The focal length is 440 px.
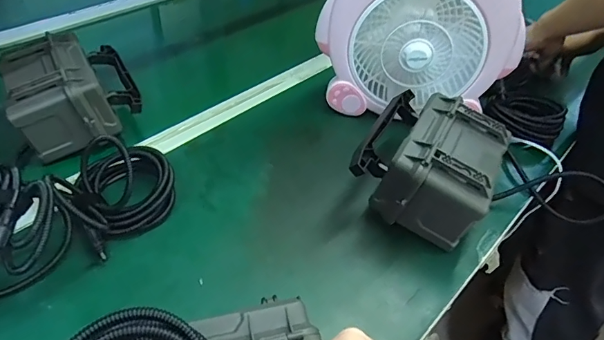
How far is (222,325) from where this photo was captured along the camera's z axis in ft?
1.085

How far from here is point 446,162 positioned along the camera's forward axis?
46.8 cm

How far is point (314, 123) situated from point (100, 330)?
46.0 cm

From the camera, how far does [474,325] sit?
1245 mm

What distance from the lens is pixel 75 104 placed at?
536 millimetres

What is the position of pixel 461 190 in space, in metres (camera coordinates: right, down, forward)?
(0.166, 0.021, 0.457)

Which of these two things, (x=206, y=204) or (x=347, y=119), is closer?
(x=206, y=204)

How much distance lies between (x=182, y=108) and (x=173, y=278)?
77.6 centimetres

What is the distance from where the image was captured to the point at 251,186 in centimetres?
56.8

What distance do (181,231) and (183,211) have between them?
0.102 feet

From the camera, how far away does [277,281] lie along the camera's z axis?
1.555ft

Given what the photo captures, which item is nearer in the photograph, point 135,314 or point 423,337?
point 135,314

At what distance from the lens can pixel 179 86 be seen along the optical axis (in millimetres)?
1153

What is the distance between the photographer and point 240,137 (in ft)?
2.090

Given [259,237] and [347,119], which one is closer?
[259,237]

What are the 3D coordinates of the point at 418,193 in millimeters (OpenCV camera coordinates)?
(126, 25, 476)

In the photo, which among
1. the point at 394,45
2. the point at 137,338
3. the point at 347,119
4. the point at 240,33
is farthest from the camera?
the point at 240,33

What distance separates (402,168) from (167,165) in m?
0.277

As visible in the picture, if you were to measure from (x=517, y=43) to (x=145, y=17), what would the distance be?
33.24 inches

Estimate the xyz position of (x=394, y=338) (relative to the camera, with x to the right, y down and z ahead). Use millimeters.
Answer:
(91, 166, 434)

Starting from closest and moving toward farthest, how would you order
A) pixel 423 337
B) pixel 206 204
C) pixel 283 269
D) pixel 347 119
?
pixel 423 337 → pixel 283 269 → pixel 206 204 → pixel 347 119

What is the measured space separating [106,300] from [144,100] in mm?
778

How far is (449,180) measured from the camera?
0.460 metres
